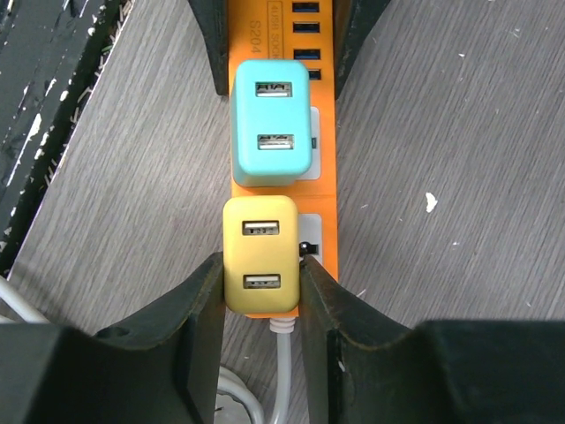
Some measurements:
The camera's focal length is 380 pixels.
distance from camera to the point at (239, 269) (centimetres): 13
distance from camera to the point at (215, 353) (centimetres): 12
distance from camera to the point at (142, 300) (centimetres): 20
distance from camera to the point at (253, 280) (centimetres): 13
distance from camera to the point at (302, 296) (centimetres): 13
distance from camera to the point at (394, 95) (centimetres): 21
